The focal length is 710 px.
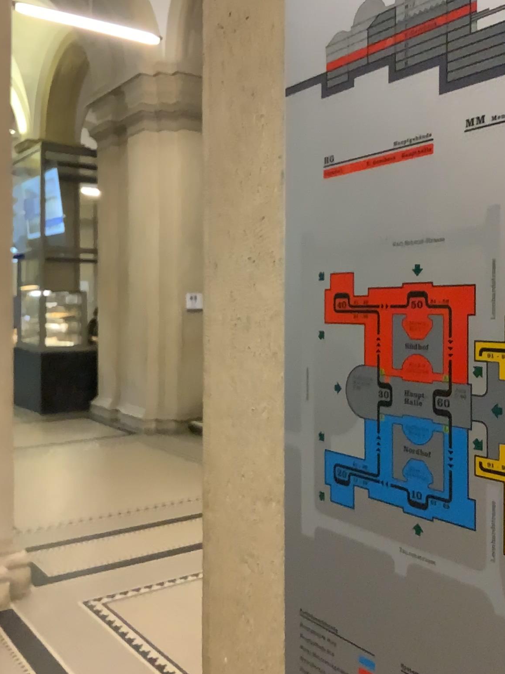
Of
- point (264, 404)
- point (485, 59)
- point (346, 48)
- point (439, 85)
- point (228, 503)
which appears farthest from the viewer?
point (228, 503)

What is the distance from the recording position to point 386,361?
694 mm

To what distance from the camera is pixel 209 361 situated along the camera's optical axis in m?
0.98

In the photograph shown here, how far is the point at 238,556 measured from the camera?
0.94 meters

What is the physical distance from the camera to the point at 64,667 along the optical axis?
328 centimetres

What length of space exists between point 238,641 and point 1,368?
134 inches

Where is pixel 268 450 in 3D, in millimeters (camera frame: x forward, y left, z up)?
(883, -20, -140)

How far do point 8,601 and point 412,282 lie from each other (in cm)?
391

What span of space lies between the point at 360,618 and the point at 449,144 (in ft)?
1.57

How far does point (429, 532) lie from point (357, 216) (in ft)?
1.03

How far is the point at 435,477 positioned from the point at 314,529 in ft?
0.64

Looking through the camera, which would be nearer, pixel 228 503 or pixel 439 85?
pixel 439 85

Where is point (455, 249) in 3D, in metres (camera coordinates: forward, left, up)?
(0.62, -0.18, 0.08)

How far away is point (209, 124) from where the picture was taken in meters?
0.98

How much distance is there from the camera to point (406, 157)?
0.67m

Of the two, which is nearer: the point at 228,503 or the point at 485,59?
the point at 485,59

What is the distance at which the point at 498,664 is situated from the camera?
1.97 ft

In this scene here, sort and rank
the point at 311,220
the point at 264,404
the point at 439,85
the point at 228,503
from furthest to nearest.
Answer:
the point at 228,503
the point at 264,404
the point at 311,220
the point at 439,85

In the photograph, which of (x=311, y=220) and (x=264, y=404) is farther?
(x=264, y=404)

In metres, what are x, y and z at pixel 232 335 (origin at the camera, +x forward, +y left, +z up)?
(0.93, 0.03, 0.00)

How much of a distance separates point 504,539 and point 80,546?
4.53 metres

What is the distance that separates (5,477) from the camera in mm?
4126

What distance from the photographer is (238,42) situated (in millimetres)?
904
